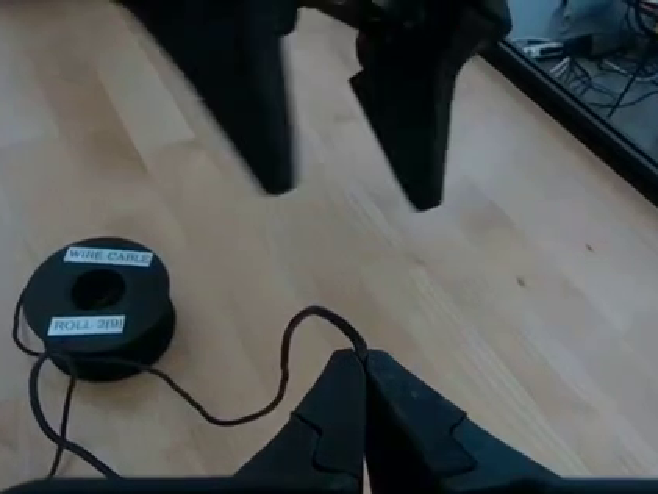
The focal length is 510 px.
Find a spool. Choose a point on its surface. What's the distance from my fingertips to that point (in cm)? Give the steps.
Where the fingertips would meet: pixel (365, 369), depth ≈ 10.9 cm
Spool: pixel (96, 302), depth ≈ 25.6 cm
Forward = object depth − fingertip depth = 25.6 − 10.9 = 14.7 cm
Right of the fingertips ≈ -12.2 cm
Down from the fingertips ≈ -0.9 cm
Straight-line distance = √(forward² + right² + down²) = √(14.7² + (-12.2)² + (-0.9)²) = 19.1 cm
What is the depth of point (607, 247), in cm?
36.2
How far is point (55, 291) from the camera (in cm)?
24.4
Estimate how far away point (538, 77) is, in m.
0.463
